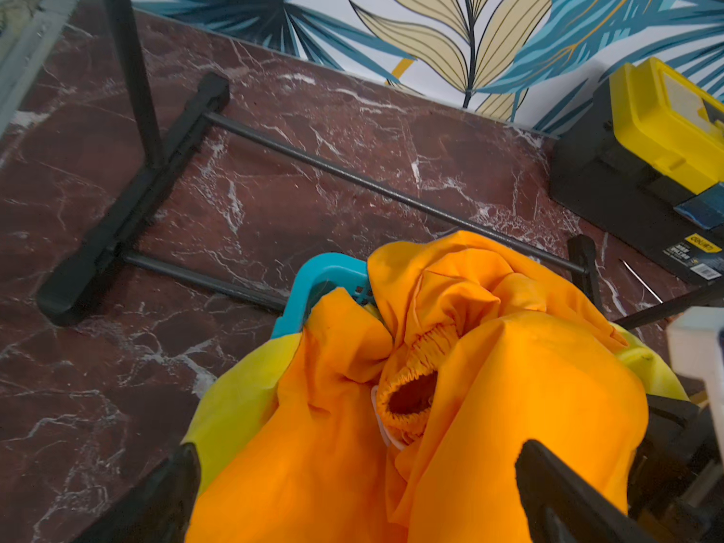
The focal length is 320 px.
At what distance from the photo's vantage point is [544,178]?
0.586m

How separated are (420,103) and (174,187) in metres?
0.410

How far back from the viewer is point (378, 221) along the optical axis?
0.425m

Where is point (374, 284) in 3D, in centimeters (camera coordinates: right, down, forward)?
(0.9, 1.0, 24.9)

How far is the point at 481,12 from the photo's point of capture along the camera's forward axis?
0.488m

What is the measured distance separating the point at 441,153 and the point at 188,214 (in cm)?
37.7

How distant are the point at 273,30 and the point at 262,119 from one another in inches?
6.59

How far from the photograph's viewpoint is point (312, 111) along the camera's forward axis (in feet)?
1.522

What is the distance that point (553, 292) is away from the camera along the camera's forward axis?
258mm

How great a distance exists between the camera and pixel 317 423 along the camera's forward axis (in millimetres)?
211

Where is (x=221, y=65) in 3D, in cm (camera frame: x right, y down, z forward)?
(-19.4, -26.6, 44.3)

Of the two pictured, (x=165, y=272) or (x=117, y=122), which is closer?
(x=165, y=272)

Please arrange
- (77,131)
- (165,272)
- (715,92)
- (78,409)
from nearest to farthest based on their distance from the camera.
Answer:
1. (78,409)
2. (165,272)
3. (77,131)
4. (715,92)

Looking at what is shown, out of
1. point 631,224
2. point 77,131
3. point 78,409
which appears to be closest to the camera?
point 78,409

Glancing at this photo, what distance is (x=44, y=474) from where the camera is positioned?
0.233 metres

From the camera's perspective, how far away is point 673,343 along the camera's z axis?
17.2 centimetres

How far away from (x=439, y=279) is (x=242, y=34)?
496 mm

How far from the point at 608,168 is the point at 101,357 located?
658mm

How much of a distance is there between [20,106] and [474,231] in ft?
1.792

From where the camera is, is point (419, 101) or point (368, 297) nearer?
point (368, 297)

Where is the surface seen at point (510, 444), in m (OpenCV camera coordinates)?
(0.074, 0.080, 0.161)

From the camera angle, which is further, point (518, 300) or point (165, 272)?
point (165, 272)

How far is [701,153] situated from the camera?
1.410 ft
